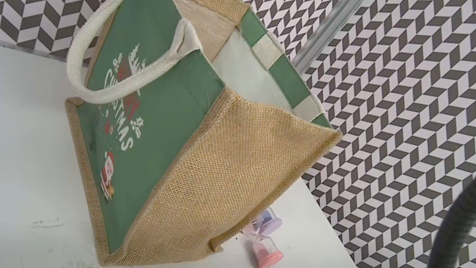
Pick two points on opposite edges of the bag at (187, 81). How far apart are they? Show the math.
Actual size: about 31.1 cm
Endpoints: (82, 179), (257, 17)
Size in the image = sqrt((257 - 82)^2 + (179 - 17)^2) = 238 px
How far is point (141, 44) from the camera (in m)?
0.327
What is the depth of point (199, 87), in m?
0.263
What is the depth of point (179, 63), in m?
0.277
